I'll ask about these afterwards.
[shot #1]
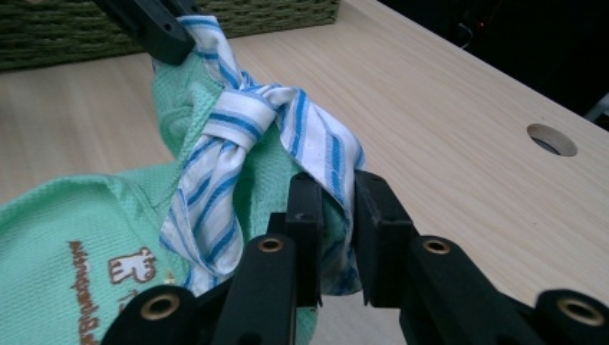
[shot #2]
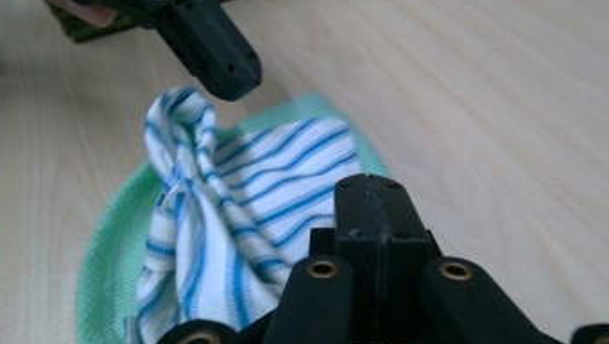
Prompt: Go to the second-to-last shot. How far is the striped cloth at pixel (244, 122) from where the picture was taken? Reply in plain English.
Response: About 3.5in from the camera.

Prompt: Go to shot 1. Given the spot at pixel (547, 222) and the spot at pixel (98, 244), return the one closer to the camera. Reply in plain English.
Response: Pretty sure it's the spot at pixel (98, 244).

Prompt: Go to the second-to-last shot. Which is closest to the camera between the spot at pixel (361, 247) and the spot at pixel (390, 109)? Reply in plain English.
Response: Pretty sure it's the spot at pixel (361, 247).

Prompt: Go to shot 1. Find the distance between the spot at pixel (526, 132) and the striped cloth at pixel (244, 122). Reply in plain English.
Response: My estimate is 13.2in.

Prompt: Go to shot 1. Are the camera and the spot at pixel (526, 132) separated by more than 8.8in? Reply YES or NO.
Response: YES

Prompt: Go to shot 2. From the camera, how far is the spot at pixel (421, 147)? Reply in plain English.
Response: About 8.2in from the camera.

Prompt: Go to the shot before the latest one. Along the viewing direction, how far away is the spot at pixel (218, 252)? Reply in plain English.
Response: The spot at pixel (218, 252) sits about 3.7in away.

